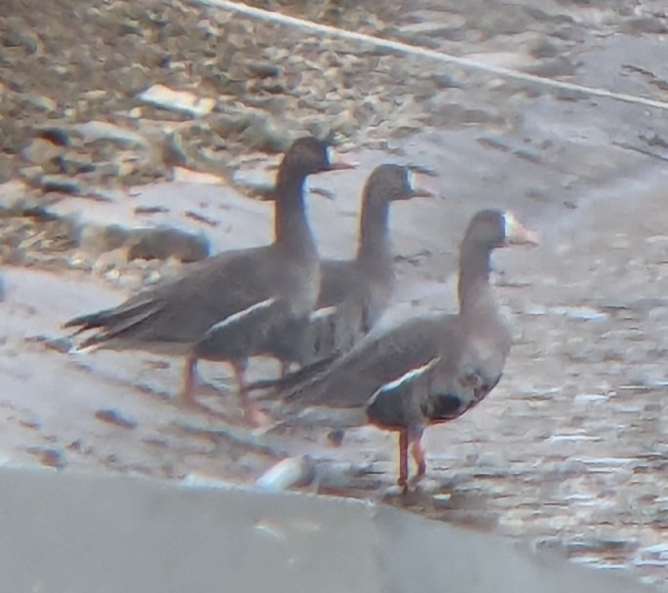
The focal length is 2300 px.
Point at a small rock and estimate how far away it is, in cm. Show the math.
Pixel: (167, 245)
Edge pixels: (126, 243), (209, 247)
Size in the image = √((209 - 126)² + (247 - 243)²) = 83 px
Real size ≈ 16.0 cm
Distance = focal length · real size / size in the image = 2300 · 16.0 / 83 = 443.4 cm
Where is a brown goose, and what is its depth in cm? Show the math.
Pixel: (229, 288)
Edge pixels: (83, 346), (350, 165)
Size in the image = √((350 - 83)² + (346 - 165)²) = 323 px
Real size ≈ 61.9 cm
Distance = focal length · real size / size in the image = 2300 · 61.9 / 323 = 440.8 cm
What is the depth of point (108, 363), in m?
4.350
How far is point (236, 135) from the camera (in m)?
4.508
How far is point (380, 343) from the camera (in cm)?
439.9
